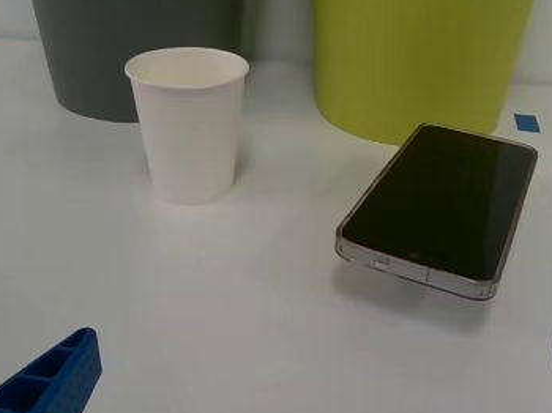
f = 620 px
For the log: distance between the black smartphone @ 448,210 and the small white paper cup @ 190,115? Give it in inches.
Approx. 6.0 in.

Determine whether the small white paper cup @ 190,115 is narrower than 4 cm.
No.

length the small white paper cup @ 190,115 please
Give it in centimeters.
Approx. 10.0 cm.

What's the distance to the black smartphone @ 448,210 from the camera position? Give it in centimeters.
Approx. 32.5 cm.

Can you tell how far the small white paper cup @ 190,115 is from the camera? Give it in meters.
Approx. 0.350 m.

